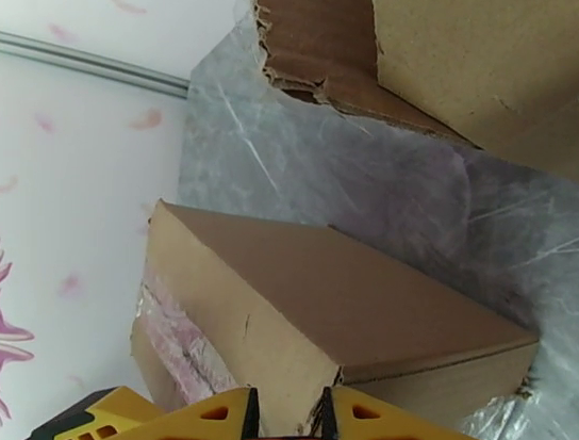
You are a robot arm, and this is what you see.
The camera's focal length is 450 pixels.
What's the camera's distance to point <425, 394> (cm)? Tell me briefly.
The camera is separated from point <425, 394> by 16.8 cm.
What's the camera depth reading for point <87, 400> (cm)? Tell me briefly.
The range from the camera to point <87, 400> is 19.4 cm.
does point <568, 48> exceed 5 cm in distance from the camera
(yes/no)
yes
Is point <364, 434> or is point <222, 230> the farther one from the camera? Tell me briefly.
Of point <364, 434> and point <222, 230>, the one sitting further away is point <222, 230>.
